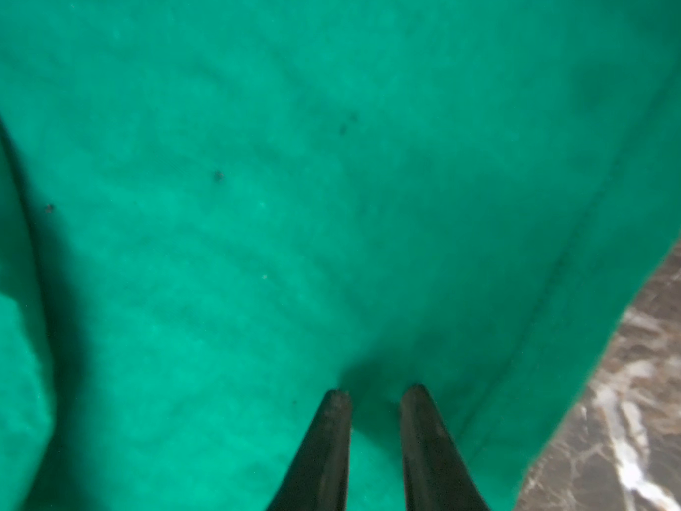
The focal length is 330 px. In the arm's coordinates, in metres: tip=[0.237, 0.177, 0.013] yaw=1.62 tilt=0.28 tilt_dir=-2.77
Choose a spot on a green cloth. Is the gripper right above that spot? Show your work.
Green cloth: pixel (467, 103)
Going straight down, the gripper lands at: (376, 405)
Gap right in the picture ≈ 0.020 m
Gap up in the picture ≈ 0.076 m
Picture right, in the arm's axes = (cos(yaw), sin(yaw)) = (cos(1.62), sin(1.62)) = (-0.049, 0.999)
Picture up, in the arm's axes = (-sin(yaw), cos(yaw)) = (-0.999, -0.049)
Move = gap right × picture right + gap up × picture up = 0.020 × (-0.049, 0.999) + 0.076 × (-0.999, -0.049) = (-0.077, 0.016) m
New position = tip + move = (0.237, 0.177) + (-0.077, 0.016) = (0.160, 0.193) m
Distance to move = √((-0.077)² + 0.016²) = 0.079 m
Lined up (within 0.02 m)? 0.079 ≥ 0.02, so no
